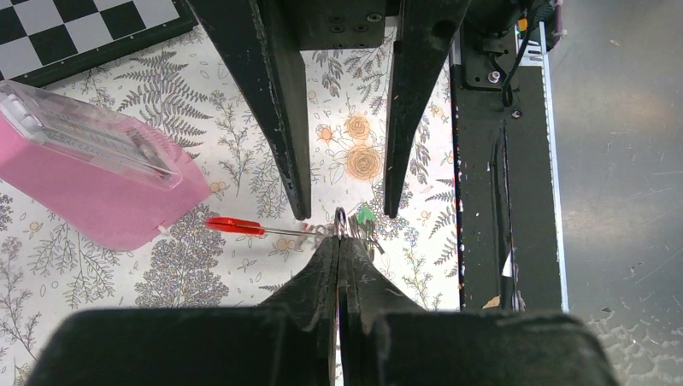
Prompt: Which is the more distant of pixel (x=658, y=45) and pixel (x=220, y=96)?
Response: Pixel (x=658, y=45)

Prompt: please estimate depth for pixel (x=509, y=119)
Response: 446 millimetres

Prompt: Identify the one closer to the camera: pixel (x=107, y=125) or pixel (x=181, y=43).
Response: Pixel (x=107, y=125)

